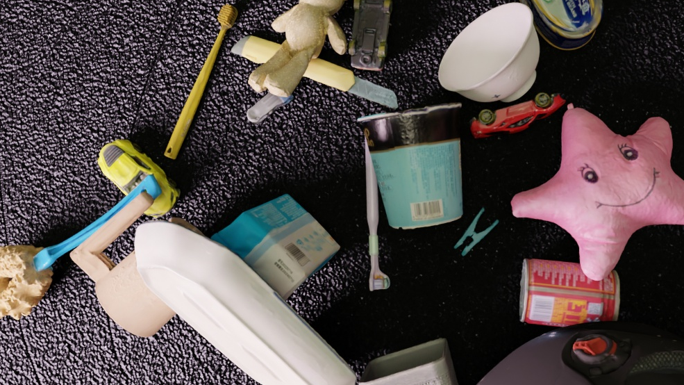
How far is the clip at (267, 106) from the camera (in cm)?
72.7
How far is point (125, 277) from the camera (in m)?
0.645
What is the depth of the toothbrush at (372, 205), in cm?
70.6
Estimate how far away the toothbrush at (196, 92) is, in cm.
73.5
